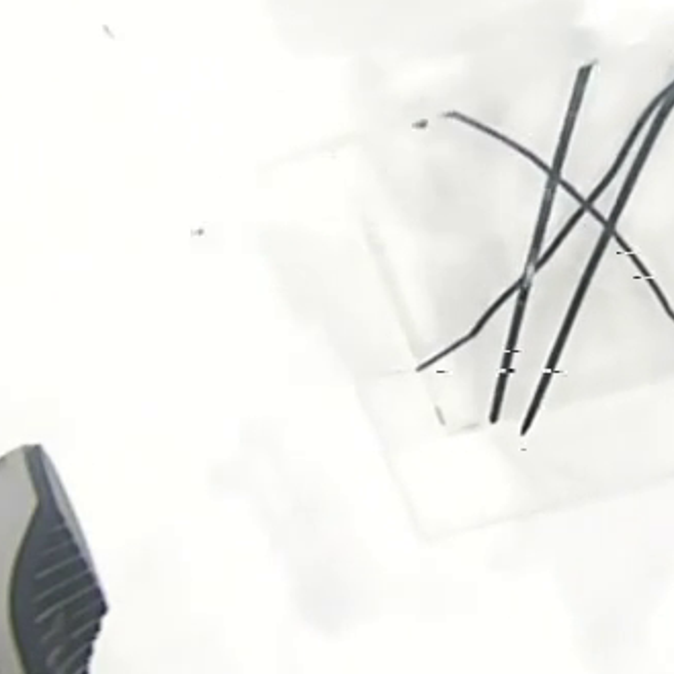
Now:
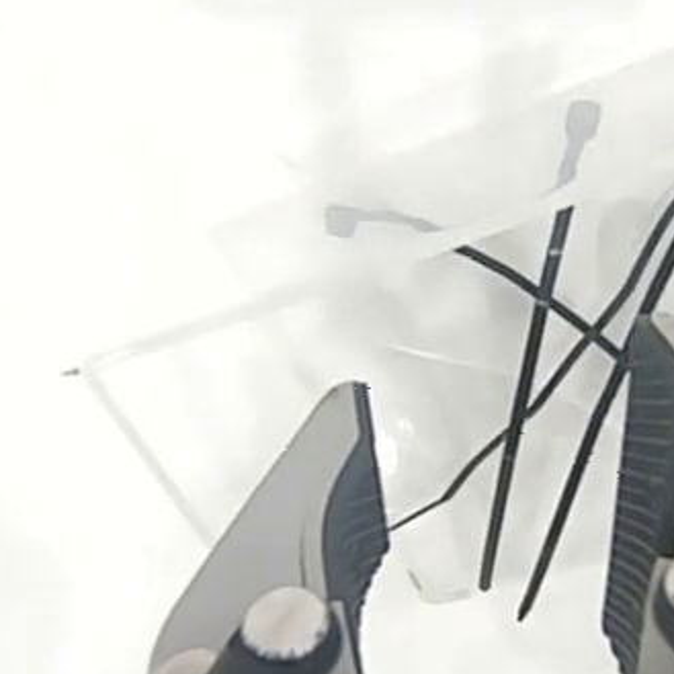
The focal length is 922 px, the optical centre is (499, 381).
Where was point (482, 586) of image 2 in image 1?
[491, 420]
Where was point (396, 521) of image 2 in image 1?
[425, 361]
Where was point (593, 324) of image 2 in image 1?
[587, 197]
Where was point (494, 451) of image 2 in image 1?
[509, 300]
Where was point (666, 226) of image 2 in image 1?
[645, 120]
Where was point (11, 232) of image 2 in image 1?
[169, 109]
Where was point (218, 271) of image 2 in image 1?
[319, 146]
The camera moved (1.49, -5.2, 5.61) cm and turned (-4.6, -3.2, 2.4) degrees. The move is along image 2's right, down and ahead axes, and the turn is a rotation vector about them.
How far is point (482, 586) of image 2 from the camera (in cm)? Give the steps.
Same point in image 1: (491, 420)
Lens distortion: small
With the camera's turn undone = (491, 420) rotated by (4.6, 3.2, -2.4) degrees = (543, 345)
Disparity in y = 345 − 586 = -241 px
Pixels from centre = 345 − 381 = -36 px
Depth = (focal length × move down − pixels from centre × move ahead) ÷ disparity = (922 × (-5.2) − (-36) × 5.61) ÷ (-241) = (-4794.4 − (-201.96)) ÷ (-241) = -4592.44 ÷ (-241) = 19.1 cm
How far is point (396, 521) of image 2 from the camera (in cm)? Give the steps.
Same point in image 1: (425, 361)
Lens distortion: small
With the camera's turn undone = (425, 361) rotated by (4.6, 3.2, -2.4) degrees = (474, 289)
Disparity in y = 289 − 521 = -232 px
Pixels from centre = 289 − 381 = -92 px
Depth = (focal length × move down − pixels from centre × move ahead) ÷ disparity = (922 × (-5.2) − (-92) × 5.61) ÷ (-232) = (-4794.4 − (-516.12)) ÷ (-232) = -4278.28 ÷ (-232) = 18.4 cm
